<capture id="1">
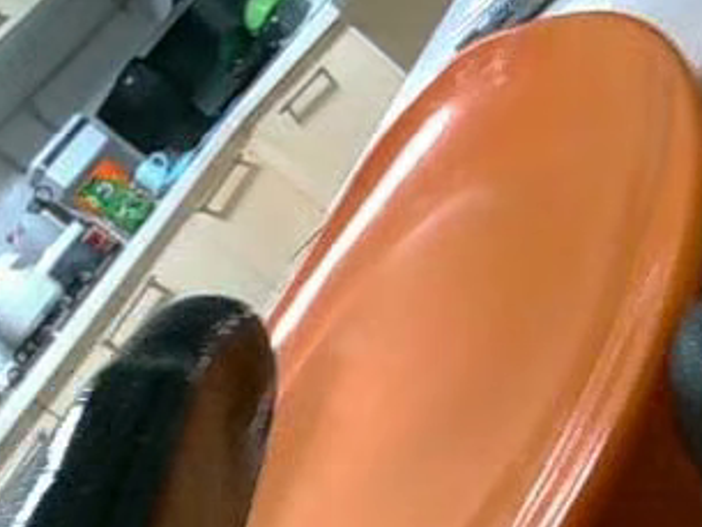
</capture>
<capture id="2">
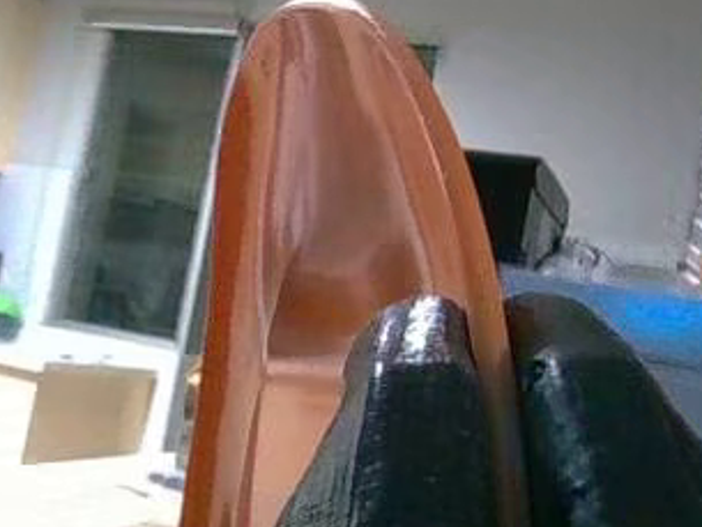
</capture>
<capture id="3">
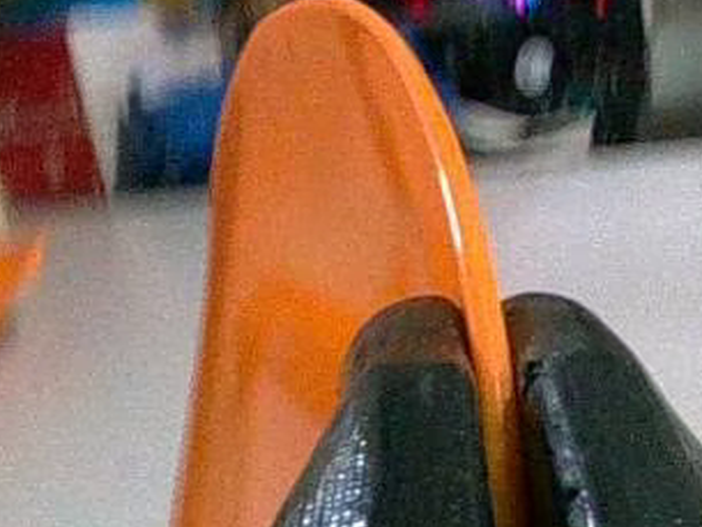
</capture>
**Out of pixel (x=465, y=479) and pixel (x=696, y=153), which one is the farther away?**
pixel (x=696, y=153)

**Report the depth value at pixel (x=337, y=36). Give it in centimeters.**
14.3 centimetres

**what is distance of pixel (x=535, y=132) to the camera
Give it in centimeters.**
93.2 centimetres

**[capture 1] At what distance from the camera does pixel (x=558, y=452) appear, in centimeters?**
10.7 centimetres

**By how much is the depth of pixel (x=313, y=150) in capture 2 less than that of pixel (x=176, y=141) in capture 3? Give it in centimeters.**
79.9 centimetres

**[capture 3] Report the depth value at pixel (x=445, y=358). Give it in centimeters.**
7.4 centimetres

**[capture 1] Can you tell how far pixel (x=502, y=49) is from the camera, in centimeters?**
25.9 centimetres

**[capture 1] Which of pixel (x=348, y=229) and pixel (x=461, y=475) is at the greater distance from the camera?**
pixel (x=348, y=229)

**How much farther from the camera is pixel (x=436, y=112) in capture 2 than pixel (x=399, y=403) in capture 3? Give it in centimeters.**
5.4 centimetres

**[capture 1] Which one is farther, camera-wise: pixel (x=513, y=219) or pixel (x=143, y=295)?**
pixel (x=143, y=295)

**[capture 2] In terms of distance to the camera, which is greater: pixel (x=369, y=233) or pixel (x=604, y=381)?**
pixel (x=369, y=233)

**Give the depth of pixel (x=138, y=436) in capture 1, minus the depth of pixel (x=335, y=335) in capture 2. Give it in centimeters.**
-9.4 centimetres

